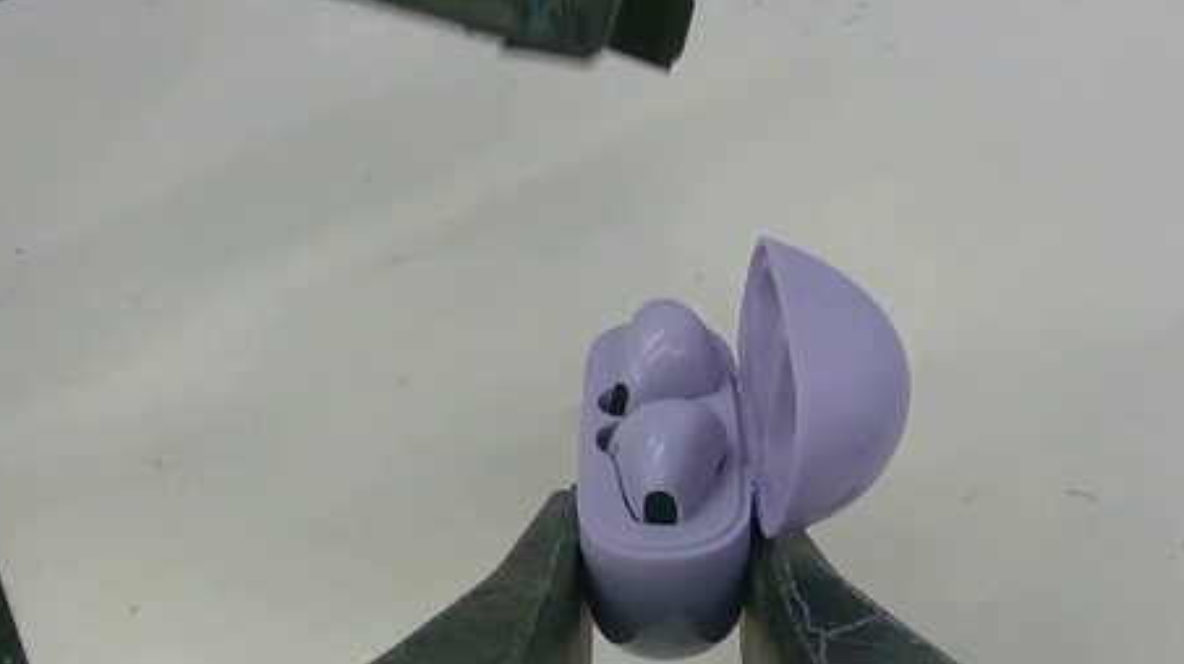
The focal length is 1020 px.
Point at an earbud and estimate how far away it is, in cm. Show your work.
Pixel: (670, 450)
Edges: (620, 478), (728, 440)
Span in the image = √((728 − 620)² + (478 − 440)²) = 114 px
Real span ≈ 1.3 cm
Depth = focal length × real span ÷ span in the image = 1020 × 1.3 ÷ 114 = 11.6 cm
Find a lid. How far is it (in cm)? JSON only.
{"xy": [822, 354], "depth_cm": 11.1}
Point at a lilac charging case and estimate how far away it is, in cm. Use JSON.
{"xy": [808, 403], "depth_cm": 10.7}
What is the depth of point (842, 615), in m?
0.098
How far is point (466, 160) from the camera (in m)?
0.465
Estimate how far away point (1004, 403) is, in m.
0.363
